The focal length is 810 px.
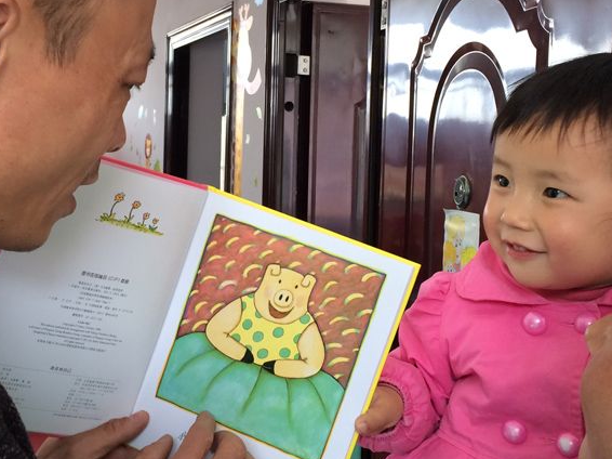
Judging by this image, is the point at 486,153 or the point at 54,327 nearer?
the point at 54,327

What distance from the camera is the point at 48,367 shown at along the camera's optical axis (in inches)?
34.2

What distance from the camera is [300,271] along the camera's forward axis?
0.92 metres

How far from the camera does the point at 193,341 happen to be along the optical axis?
2.98 ft

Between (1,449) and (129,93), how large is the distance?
37 cm

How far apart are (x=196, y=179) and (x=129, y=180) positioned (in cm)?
399

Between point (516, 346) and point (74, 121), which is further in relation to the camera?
point (516, 346)

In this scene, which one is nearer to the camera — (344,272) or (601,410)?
(601,410)

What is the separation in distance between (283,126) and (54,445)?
239 centimetres

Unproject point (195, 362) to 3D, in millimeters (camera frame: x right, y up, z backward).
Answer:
(-124, -148, -909)

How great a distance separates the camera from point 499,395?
115 centimetres

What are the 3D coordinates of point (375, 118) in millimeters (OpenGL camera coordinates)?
(188, 303, -2247)

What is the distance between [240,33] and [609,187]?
2.72 metres

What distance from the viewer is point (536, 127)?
1110mm

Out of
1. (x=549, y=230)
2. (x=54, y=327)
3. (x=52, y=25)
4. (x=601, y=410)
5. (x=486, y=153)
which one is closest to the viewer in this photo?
(x=52, y=25)

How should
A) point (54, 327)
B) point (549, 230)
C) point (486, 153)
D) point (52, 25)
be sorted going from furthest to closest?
1. point (486, 153)
2. point (549, 230)
3. point (54, 327)
4. point (52, 25)

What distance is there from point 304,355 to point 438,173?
1.01 meters

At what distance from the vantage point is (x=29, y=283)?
2.81ft

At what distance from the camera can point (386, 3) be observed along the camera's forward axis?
7.18 feet

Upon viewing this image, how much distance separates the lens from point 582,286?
1.15 m

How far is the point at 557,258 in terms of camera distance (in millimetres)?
1107

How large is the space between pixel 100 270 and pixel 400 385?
51 centimetres

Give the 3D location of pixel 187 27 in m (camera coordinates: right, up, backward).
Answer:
(-0.63, 1.08, -4.28)
